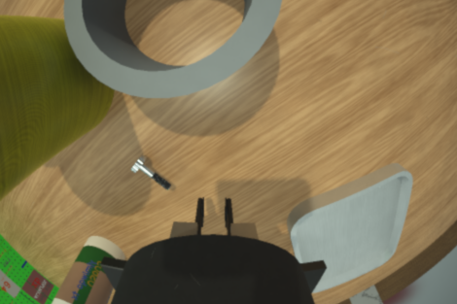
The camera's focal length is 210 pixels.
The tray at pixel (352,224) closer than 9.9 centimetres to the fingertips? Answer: no
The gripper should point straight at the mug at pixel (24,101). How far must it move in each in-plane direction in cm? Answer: left: 6.9, up: 8.7
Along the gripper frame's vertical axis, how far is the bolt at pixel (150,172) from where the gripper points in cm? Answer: up: 2.1
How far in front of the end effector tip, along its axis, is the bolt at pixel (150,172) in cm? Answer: 0.9
